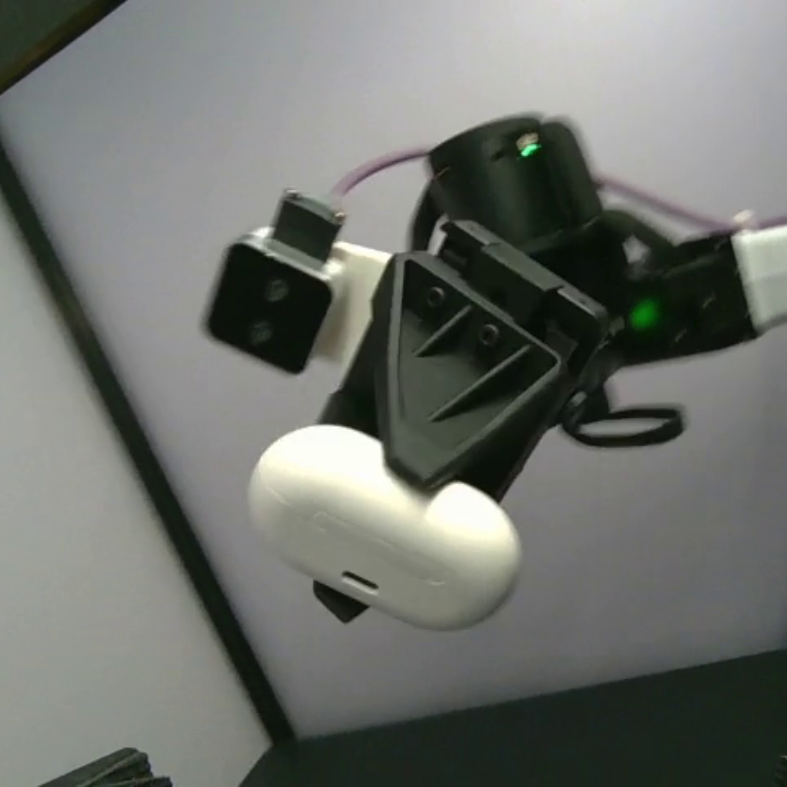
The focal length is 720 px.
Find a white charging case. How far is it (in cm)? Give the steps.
Position in the image: (412, 550)
Endpoints: (258, 465), (509, 591)
Size in the image = √((509 - 258)² + (591 - 465)²) = 281 px
True size ≈ 6.4 cm
Depth = focal length × true size / size in the image = 720 × 6.4 / 281 = 16.4 cm
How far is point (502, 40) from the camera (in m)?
0.71
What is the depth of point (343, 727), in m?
1.00
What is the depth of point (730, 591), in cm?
78.7
